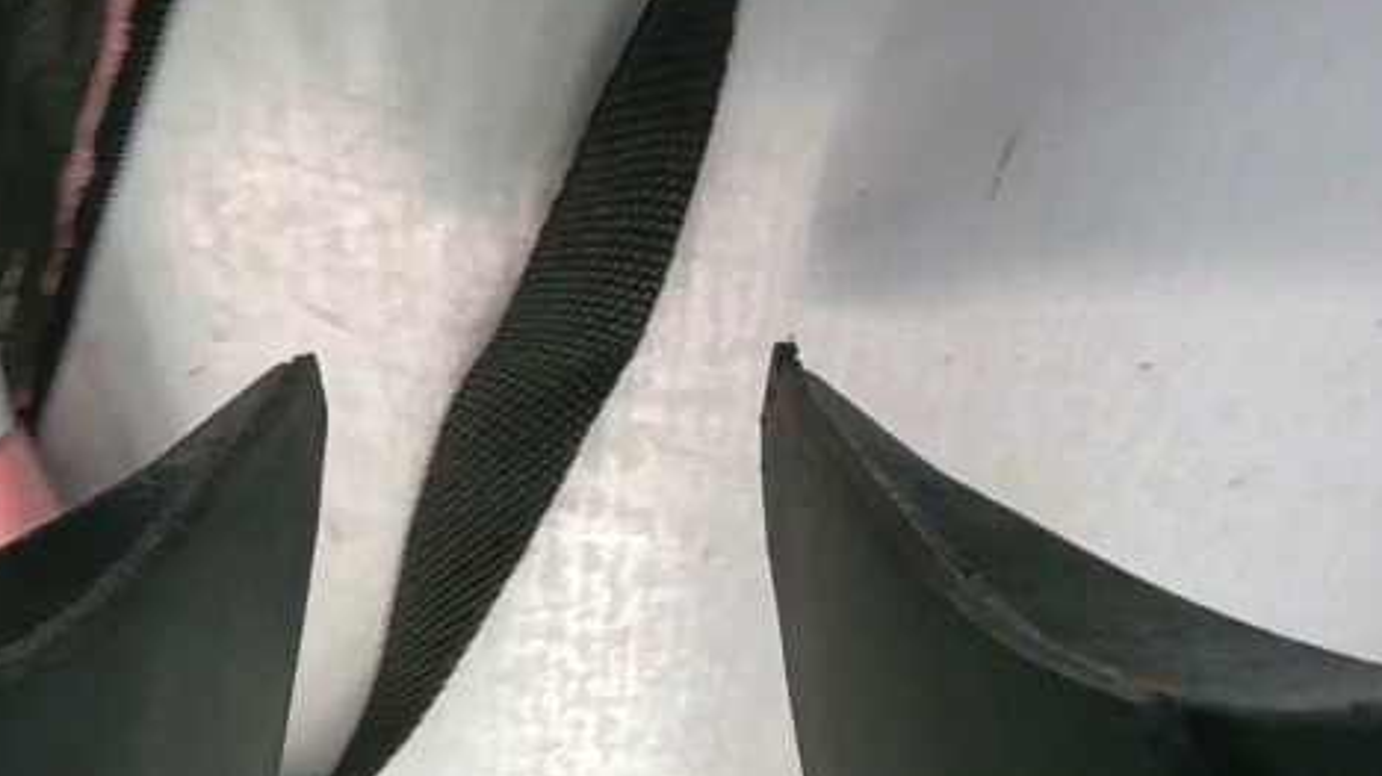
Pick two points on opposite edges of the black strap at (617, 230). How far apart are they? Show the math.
Actual size ~ 1.6 cm
Endpoints: (552, 204), (670, 251)
Size in pixels = sqrt((670 - 552)**2 + (251 - 204)**2) = 127 px
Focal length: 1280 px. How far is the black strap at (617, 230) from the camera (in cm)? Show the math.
Distance = focal length * actual size / size in pixels = 1280 * 1.6 / 127 = 16.1 cm
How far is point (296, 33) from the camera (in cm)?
15.6
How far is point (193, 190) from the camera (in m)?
0.17
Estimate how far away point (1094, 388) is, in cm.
15.7
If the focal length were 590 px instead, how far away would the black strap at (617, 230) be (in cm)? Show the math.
Distance = focal length * actual size / size in pixels = 590 * 1.6 / 127 = 7.4 cm
